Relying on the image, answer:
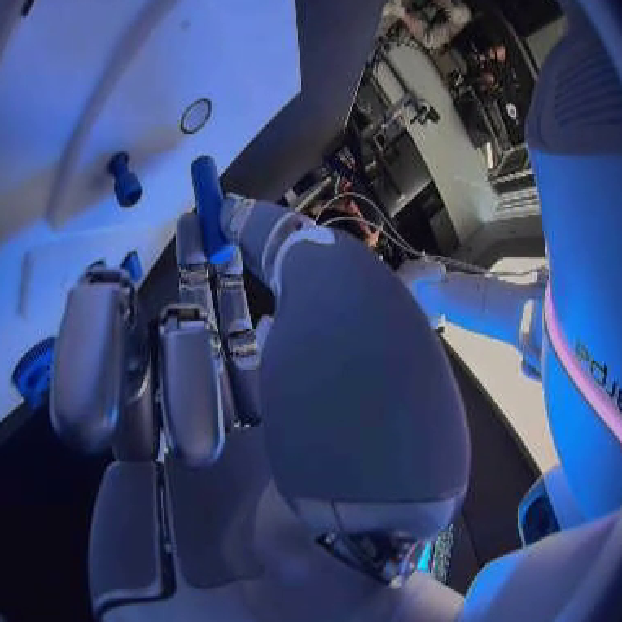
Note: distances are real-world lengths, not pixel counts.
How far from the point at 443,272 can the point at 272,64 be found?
452 millimetres

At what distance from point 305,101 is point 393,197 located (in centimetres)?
129.2

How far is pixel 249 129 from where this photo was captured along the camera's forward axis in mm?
170

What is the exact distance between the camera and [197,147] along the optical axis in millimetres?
126

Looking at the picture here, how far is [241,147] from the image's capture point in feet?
0.612

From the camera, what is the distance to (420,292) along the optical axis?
1.459 ft

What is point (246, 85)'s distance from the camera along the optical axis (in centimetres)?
11.4

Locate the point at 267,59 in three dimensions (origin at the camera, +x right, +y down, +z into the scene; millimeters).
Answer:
(-24, -135, 107)

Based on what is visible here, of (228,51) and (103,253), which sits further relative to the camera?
(103,253)

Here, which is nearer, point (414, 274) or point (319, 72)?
point (319, 72)

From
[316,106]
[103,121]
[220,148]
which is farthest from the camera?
[316,106]

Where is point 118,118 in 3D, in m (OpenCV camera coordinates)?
(-0.081, -0.068, 0.055)

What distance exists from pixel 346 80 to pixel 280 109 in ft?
0.424

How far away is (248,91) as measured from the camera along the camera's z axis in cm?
12.2

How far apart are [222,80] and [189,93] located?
0.078 ft

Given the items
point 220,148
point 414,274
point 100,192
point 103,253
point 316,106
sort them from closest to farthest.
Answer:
point 100,192 → point 103,253 → point 220,148 → point 316,106 → point 414,274

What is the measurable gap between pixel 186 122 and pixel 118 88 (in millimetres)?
56

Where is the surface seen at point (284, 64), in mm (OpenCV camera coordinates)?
(-14, -149, 124)

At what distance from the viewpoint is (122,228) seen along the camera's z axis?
117 millimetres

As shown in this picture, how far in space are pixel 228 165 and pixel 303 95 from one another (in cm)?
10.5

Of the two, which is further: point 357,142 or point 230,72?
point 357,142

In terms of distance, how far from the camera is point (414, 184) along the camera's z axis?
1.283m

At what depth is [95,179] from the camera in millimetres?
66
